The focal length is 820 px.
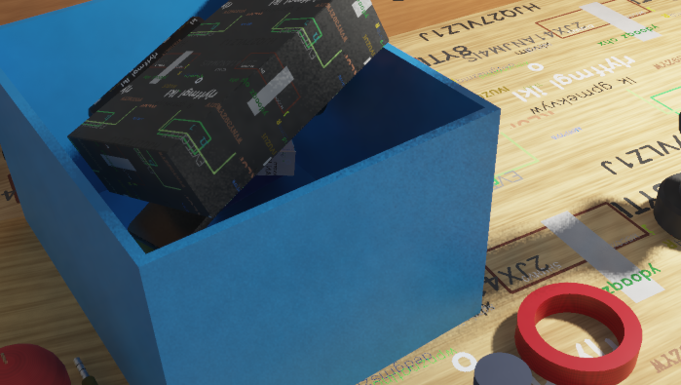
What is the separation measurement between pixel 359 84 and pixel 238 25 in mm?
152

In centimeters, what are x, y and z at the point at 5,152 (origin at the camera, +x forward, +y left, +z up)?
(82.7, 33.9, 4.0)

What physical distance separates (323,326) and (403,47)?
0.649 m

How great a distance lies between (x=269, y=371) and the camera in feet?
2.036

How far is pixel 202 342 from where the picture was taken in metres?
0.561

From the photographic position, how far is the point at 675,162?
942 millimetres

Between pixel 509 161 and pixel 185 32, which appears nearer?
pixel 185 32

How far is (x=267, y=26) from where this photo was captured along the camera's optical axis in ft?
2.075

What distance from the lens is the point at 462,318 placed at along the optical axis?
747mm

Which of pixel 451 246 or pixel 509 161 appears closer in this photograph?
pixel 451 246

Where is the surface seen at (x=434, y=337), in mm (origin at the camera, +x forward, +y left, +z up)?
(735, -84, -130)

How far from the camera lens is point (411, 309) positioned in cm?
69.2

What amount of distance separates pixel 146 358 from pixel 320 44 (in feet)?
0.859

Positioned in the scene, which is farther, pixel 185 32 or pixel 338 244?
pixel 185 32

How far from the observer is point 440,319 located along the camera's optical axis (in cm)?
72.7

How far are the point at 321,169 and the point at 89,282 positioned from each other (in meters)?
0.312

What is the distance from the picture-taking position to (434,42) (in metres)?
1.200

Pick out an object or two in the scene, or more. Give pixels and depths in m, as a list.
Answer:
- box (231,94): 0.563 m
